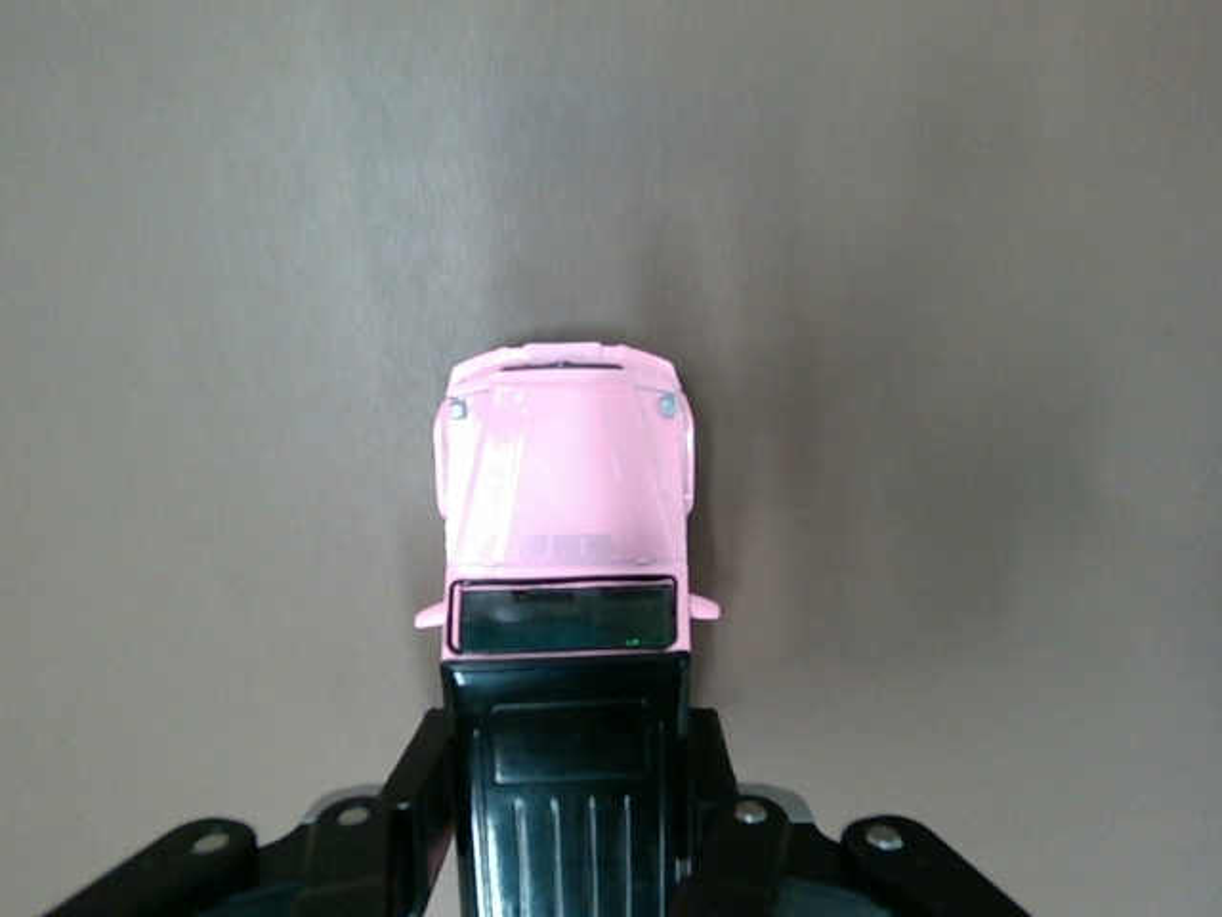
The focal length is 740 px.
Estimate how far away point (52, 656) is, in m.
0.176
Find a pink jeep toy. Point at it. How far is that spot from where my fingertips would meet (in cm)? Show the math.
Where the fingertips would meet: pixel (570, 746), depth ≈ 16.4 cm
Pink jeep toy: pixel (562, 440), depth ≈ 13.9 cm
Forward = object depth - fingertip depth = 13.9 - 16.4 = -2.5 cm
Right of the fingertips ≈ 0.0 cm
Down from the fingertips ≈ -6.7 cm
Straight-line distance = √(forward² + right² + down²) = √((-2.5)² + 0.0² + (-6.7)²) = 7.2 cm
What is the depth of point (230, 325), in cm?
16.0
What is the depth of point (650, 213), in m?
0.155
